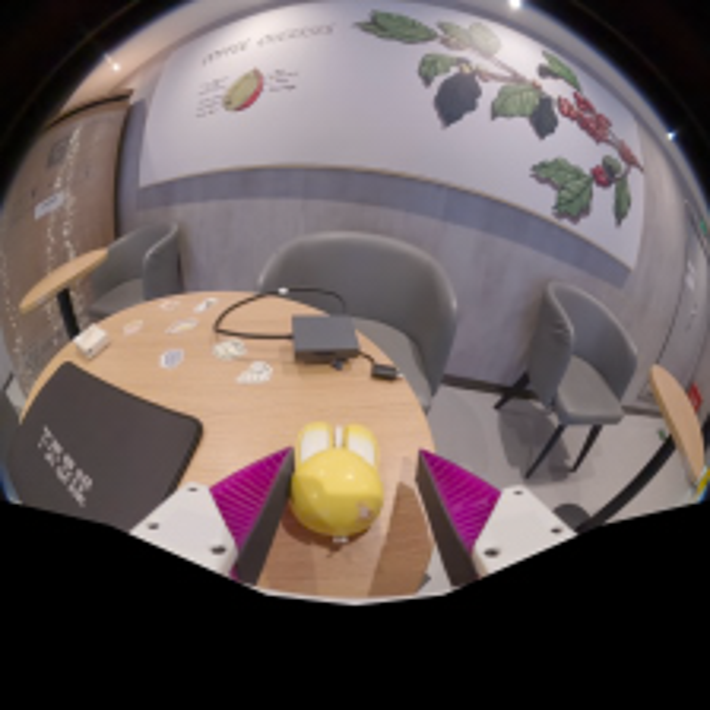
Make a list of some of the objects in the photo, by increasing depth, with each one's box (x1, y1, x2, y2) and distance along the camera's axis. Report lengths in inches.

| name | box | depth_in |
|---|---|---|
| white sticker | [158, 349, 184, 368] | 11.0 |
| white sticker | [238, 361, 273, 384] | 11.2 |
| black hub with cable | [212, 288, 403, 380] | 11.7 |
| white sticker | [212, 339, 247, 361] | 12.1 |
| gray chair | [260, 231, 456, 412] | 40.1 |

